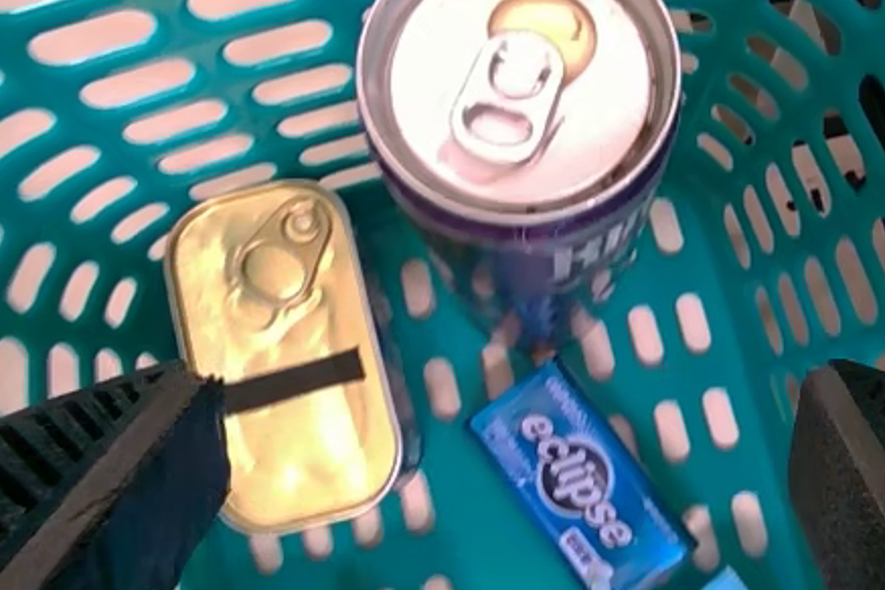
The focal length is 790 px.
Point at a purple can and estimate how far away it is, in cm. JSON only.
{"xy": [519, 53], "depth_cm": 13.4}
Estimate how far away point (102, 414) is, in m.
0.099
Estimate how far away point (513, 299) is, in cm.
18.2
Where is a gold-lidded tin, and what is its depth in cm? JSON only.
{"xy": [268, 295], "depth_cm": 23.0}
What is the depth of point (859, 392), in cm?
10.5
